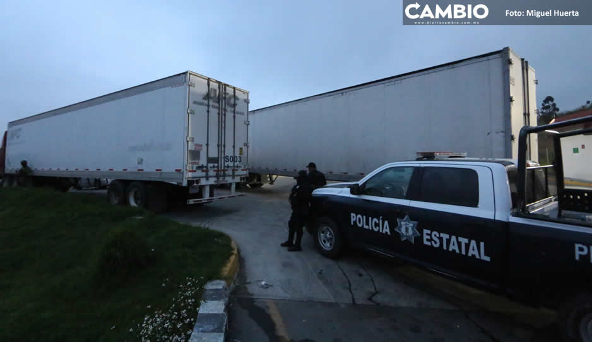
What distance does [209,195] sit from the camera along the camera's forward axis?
843 cm

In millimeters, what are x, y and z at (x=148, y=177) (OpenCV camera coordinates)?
(-4206, 188, 8258)

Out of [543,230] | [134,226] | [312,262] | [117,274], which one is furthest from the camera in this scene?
[134,226]

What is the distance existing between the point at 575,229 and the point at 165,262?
4.63m

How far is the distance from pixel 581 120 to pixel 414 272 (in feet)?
9.83

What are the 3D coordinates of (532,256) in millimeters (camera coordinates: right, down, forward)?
(2160, 780, 2648)

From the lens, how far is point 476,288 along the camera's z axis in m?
3.12

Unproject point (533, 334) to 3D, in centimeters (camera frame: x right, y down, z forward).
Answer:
(244, 167, 298)

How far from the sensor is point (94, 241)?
5398 mm

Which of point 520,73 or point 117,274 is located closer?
point 117,274

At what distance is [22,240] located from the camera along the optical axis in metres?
5.78

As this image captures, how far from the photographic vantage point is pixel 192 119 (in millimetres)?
7570

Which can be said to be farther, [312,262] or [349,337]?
[312,262]

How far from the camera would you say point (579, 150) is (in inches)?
447

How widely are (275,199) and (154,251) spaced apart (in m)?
7.74

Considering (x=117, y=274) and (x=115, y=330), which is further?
(x=117, y=274)

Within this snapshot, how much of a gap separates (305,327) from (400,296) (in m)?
1.44

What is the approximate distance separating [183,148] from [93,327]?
513cm

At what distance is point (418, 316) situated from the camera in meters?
3.31

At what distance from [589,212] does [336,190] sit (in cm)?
309

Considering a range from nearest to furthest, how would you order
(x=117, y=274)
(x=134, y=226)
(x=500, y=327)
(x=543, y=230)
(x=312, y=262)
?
(x=543, y=230) → (x=500, y=327) → (x=117, y=274) → (x=312, y=262) → (x=134, y=226)

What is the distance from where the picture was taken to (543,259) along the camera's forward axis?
2582mm

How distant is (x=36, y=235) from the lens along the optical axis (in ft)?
19.9
